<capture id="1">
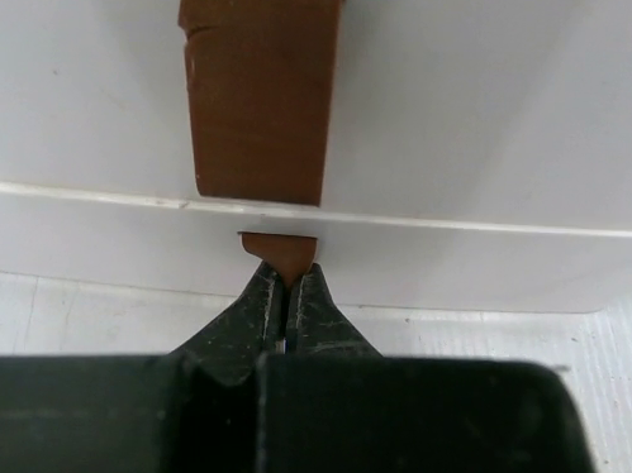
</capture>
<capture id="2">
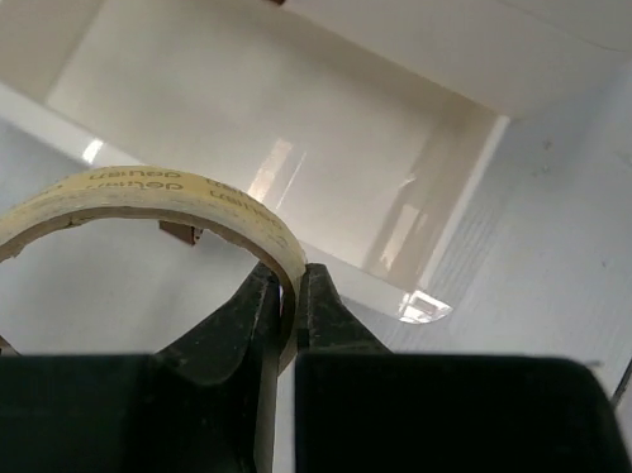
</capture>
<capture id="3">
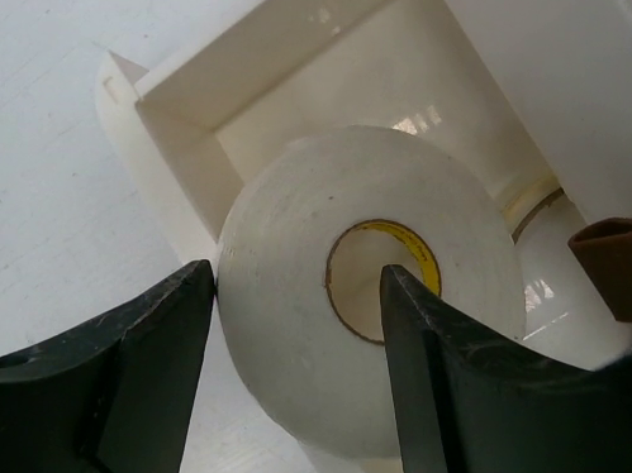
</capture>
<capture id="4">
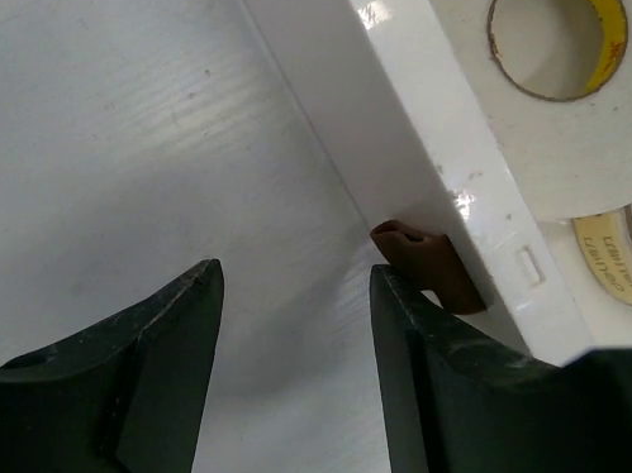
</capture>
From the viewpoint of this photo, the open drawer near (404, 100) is 9.5 centimeters away.
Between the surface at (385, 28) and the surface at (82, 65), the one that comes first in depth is the surface at (385, 28).
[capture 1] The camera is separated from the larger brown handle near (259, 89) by 7.4 centimeters.
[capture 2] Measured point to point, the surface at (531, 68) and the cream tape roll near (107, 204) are 15.7 centimeters apart.
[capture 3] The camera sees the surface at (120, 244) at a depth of 24.5 centimeters.
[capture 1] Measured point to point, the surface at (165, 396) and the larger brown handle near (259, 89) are 4.9 centimeters apart.
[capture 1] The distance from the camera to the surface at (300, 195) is 9.0 centimeters.
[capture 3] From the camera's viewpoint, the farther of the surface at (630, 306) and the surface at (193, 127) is the surface at (193, 127).
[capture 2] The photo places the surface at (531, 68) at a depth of 18.4 centimeters.
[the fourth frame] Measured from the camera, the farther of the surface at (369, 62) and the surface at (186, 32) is the surface at (186, 32).
